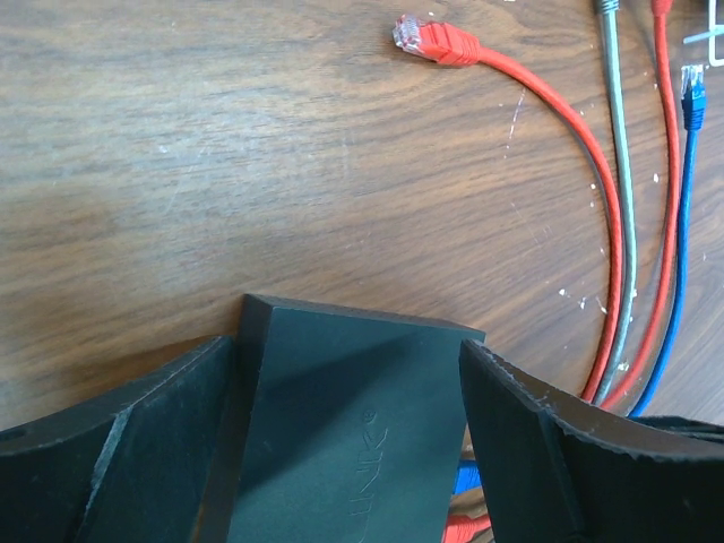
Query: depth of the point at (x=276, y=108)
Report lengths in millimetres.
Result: 151
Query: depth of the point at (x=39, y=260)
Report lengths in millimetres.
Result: 120
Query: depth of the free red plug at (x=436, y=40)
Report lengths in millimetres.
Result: 176
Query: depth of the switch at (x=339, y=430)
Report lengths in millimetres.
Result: 148
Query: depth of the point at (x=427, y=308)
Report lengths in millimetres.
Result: 203
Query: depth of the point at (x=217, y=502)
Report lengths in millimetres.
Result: 139
